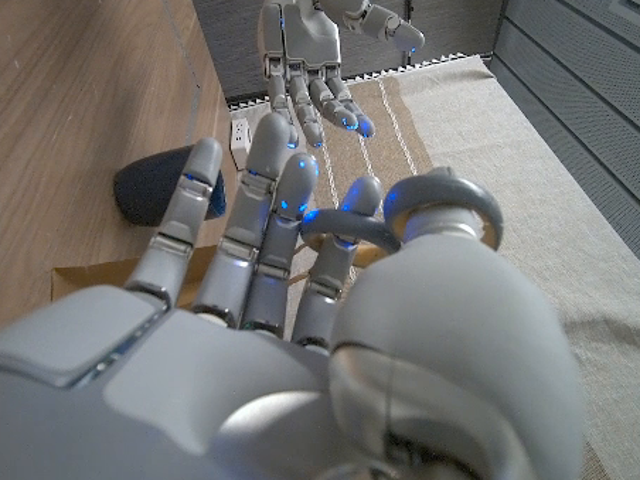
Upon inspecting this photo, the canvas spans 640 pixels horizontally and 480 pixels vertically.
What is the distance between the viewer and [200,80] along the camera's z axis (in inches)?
29.79

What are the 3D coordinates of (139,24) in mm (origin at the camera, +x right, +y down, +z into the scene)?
(-276, -303, 489)

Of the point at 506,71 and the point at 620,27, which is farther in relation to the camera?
the point at 506,71

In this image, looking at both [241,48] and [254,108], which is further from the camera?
[241,48]

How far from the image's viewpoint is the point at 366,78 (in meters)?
1.103

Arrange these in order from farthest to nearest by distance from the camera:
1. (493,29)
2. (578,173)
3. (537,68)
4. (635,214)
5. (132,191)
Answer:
(493,29) → (537,68) → (578,173) → (635,214) → (132,191)

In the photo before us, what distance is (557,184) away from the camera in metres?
0.759

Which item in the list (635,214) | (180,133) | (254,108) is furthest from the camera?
(635,214)

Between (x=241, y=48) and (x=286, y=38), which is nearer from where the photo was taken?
(x=286, y=38)

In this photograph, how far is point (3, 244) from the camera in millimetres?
215

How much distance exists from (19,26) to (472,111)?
991 millimetres

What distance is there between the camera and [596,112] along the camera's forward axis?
1.514 meters

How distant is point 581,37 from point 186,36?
1799mm

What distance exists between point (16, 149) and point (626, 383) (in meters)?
0.833

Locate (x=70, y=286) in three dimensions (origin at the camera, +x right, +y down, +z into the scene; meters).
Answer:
(-0.210, 0.037, 0.257)

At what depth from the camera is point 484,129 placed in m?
0.897

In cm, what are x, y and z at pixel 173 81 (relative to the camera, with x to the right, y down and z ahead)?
(-26.8, -26.7, 58.2)

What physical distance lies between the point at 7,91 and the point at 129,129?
164 millimetres

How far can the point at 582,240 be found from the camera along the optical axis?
670 millimetres

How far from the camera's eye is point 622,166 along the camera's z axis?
141.8 cm

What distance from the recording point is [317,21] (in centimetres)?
37.9

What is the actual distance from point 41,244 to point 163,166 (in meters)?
0.138

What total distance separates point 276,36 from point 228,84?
1.857m
